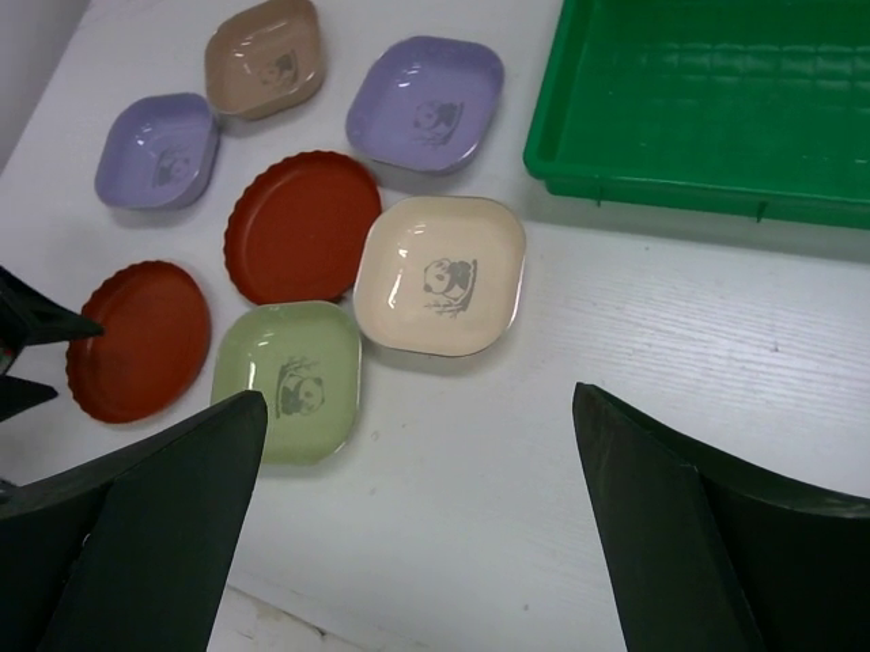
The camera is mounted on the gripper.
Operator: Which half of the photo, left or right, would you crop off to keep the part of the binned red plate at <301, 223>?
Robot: right
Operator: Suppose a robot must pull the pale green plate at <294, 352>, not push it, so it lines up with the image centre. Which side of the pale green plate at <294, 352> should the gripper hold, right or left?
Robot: right
